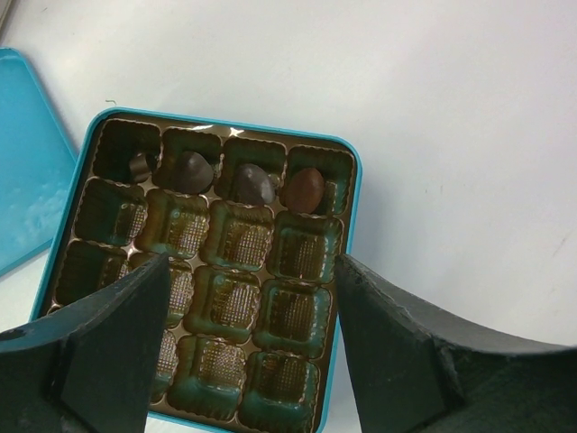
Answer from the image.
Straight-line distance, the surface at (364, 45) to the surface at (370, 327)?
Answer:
0.278 m
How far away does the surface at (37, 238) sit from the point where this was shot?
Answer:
0.289 m
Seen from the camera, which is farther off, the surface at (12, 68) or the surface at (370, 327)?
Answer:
The surface at (12, 68)
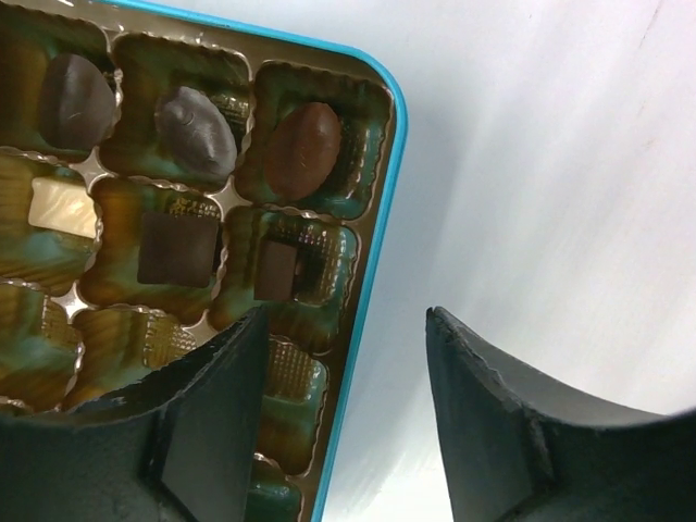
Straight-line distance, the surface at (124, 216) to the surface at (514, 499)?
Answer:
0.145 m
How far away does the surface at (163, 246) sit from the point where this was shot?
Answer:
0.161 m
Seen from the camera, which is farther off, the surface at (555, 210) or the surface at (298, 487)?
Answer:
The surface at (555, 210)
